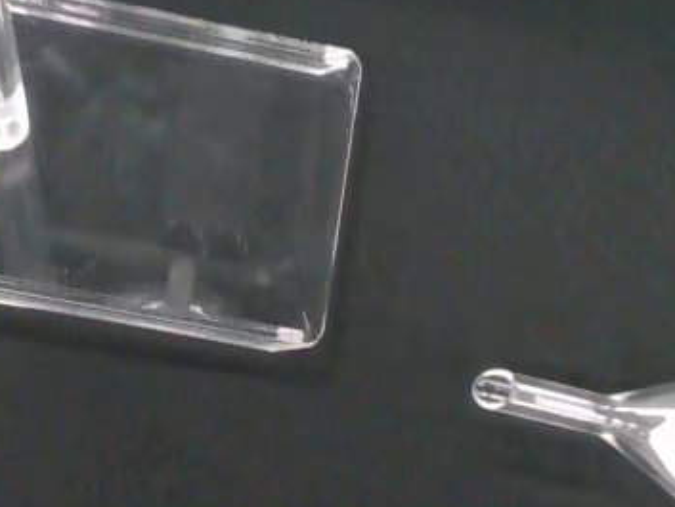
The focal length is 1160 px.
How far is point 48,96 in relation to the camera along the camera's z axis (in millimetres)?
339

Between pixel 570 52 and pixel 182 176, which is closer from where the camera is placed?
pixel 182 176

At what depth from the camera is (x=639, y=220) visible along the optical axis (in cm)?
36.0

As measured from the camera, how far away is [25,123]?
1.070 feet

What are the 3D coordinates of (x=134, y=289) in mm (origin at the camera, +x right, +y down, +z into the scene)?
(-56, 10, 324)

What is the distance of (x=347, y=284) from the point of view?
13.23 inches

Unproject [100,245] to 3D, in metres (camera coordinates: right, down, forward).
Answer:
(-0.067, -0.002, 0.327)

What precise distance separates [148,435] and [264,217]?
2.79 inches

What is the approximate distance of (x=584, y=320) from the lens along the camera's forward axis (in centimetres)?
34.5

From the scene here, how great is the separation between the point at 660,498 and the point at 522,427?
4.2cm

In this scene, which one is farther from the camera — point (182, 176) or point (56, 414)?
point (182, 176)

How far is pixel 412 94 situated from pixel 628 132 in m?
0.070

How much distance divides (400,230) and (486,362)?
0.151 ft

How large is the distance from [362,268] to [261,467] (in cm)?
6.5

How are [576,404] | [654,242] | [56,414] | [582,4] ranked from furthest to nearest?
[582,4], [654,242], [576,404], [56,414]

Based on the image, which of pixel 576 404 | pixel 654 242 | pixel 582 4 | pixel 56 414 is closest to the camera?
pixel 56 414

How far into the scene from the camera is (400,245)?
343mm

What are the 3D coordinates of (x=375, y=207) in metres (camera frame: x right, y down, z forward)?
(0.011, -0.014, 0.346)

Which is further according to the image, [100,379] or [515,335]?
[515,335]

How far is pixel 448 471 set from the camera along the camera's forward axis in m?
0.322

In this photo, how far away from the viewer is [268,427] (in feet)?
1.043

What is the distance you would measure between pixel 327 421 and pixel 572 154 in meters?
0.116

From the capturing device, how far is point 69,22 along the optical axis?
349 mm
